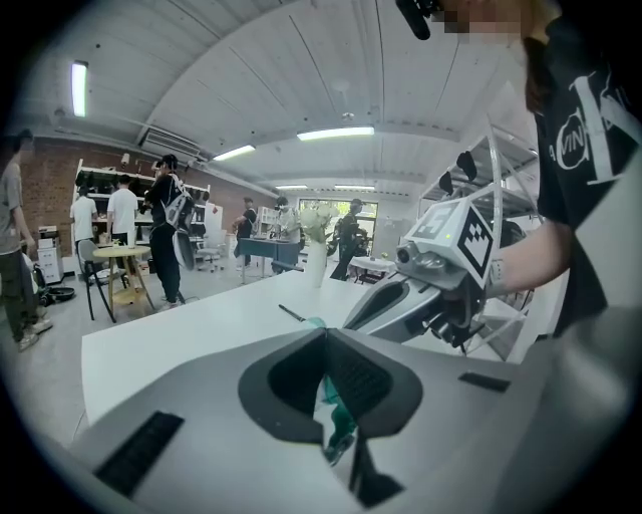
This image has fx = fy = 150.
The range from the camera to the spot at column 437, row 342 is 28.1 centimeters.
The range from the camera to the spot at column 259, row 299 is 41.7 centimeters.
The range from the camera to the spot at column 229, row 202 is 401.6 centimeters.
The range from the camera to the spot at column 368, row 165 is 350.2 centimeters.
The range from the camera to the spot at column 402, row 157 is 279.8 centimeters.
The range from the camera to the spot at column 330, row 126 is 220.8 centimeters.
